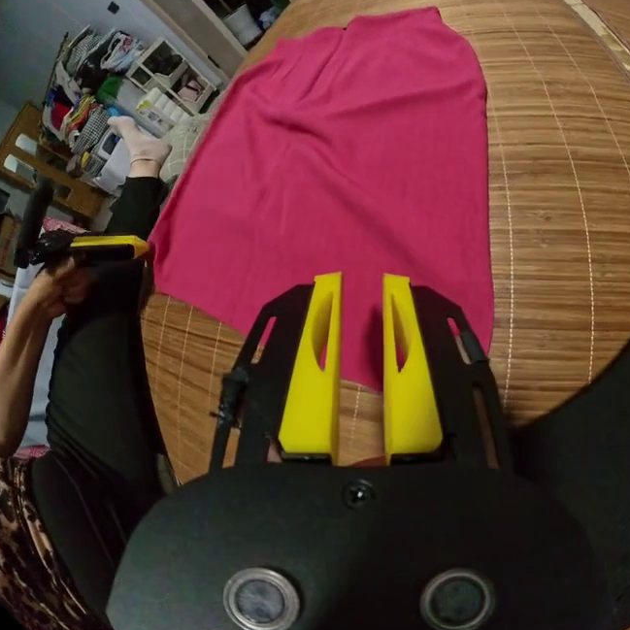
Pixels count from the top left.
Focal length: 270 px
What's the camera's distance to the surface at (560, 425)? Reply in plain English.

The depth of the surface at (560, 425) is 146 millimetres.

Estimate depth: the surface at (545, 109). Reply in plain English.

The camera's distance to the surface at (545, 109) comes out to 169 millimetres.

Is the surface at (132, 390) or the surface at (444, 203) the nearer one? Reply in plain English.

In this photo, of the surface at (132, 390) and the surface at (444, 203), the one closer to the camera is the surface at (444, 203).

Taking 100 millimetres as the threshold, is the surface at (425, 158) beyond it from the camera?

Yes.

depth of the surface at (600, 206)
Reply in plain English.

Relative to the camera, the surface at (600, 206) sits at a depth of 139 millimetres.

